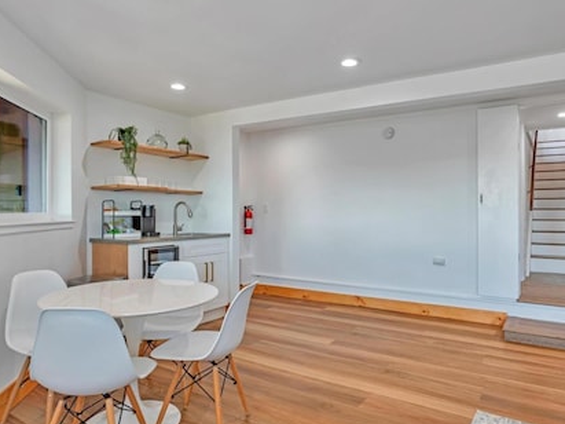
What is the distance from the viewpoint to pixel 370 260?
4813 mm

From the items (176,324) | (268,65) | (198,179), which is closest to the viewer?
(176,324)

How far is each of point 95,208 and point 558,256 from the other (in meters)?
6.45

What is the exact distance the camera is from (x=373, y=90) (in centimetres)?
394

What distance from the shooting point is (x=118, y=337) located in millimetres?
1761

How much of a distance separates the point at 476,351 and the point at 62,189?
4005 millimetres

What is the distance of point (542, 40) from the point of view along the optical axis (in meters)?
2.69

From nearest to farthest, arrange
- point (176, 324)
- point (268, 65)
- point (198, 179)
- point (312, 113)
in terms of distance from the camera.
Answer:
point (176, 324)
point (268, 65)
point (312, 113)
point (198, 179)

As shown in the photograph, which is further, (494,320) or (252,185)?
(252,185)

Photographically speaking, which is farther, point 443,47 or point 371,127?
point 371,127

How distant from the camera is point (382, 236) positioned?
4701 millimetres

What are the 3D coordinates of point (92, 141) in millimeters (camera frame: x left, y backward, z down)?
(1950, -4233, -752)

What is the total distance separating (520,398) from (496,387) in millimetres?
177

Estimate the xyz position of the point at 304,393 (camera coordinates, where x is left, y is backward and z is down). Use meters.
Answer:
(-0.16, -2.66, 1.22)

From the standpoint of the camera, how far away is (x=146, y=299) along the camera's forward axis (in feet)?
7.29

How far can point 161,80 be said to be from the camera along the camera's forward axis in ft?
12.7

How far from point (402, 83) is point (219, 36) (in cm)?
191

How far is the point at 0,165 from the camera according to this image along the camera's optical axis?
9.71 feet

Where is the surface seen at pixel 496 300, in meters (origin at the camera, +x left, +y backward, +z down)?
(-2.28, -3.90, 0.94)

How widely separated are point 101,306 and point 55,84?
89.3 inches

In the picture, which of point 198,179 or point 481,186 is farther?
point 198,179

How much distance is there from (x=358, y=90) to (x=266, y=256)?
9.19ft

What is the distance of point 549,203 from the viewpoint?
651 centimetres
